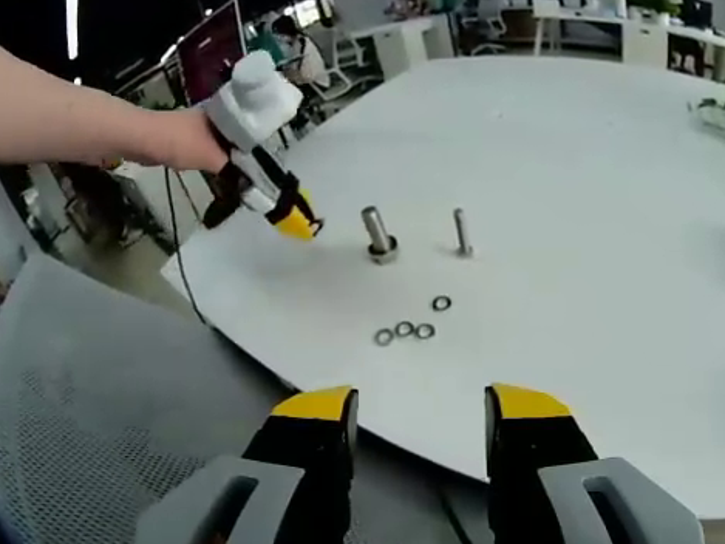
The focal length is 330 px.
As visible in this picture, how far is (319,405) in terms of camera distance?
9.7cm

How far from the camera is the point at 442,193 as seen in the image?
436 millimetres

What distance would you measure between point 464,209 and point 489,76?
0.629 meters

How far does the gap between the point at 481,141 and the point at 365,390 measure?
446 mm

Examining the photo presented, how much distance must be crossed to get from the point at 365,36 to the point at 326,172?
367.5 cm

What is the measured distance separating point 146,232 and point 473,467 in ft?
12.345

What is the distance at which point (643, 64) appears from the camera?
146.4 cm

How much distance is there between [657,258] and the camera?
0.240 meters

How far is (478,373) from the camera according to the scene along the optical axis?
0.253m

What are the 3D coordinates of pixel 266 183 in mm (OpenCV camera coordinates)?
(-95, -85, 304)

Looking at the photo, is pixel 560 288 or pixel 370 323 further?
pixel 370 323

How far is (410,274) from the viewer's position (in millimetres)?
356

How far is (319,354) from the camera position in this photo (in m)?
0.324

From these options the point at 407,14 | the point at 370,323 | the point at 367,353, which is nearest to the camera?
the point at 367,353

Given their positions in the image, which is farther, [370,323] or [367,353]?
[370,323]

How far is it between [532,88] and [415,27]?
3.299 meters

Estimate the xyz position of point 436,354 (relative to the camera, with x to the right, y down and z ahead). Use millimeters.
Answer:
(64, 74, 280)

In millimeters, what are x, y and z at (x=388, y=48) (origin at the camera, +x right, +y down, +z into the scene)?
(220, -2496, 3063)

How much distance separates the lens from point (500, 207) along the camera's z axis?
14.85 inches

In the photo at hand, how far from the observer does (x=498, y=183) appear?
1.353 feet

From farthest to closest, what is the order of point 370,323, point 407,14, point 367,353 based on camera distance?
point 407,14
point 370,323
point 367,353

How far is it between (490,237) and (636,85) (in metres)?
0.705

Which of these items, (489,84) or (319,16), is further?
(319,16)
